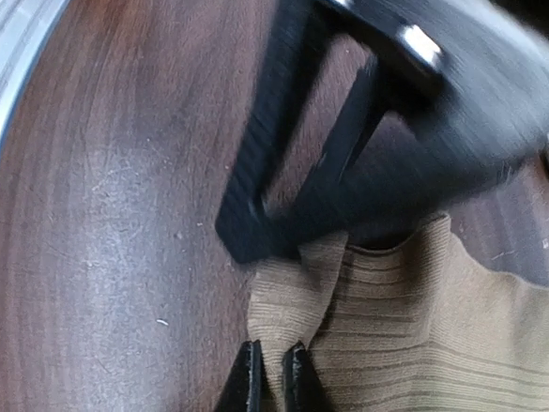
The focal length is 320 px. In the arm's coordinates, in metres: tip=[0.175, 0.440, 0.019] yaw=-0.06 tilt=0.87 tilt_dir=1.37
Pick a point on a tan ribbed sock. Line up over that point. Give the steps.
Tan ribbed sock: pixel (425, 329)
Going straight down, the gripper lands at: (271, 354)
Offset right in the picture ~ 0.063 m
Offset up in the picture ~ 0.004 m
Picture right, in the arm's axes = (cos(yaw), sin(yaw)) = (cos(-0.06), sin(-0.06)) = (0.998, -0.060)
Picture up, in the arm's axes = (-sin(yaw), cos(yaw)) = (0.060, 0.998)
Move = offset right * picture right + offset up * picture up = 0.063 * (0.998, -0.060) + 0.004 * (0.060, 0.998) = (0.063, 0.000) m
New position = tip + move = (0.175, 0.440) + (0.063, 0.000) = (0.238, 0.440) m
Length of the move = sqrt(0.063**2 + 0.000**2) = 0.063 m
Lined up already (within 0.02 m)? 0.063 >= 0.02, so no
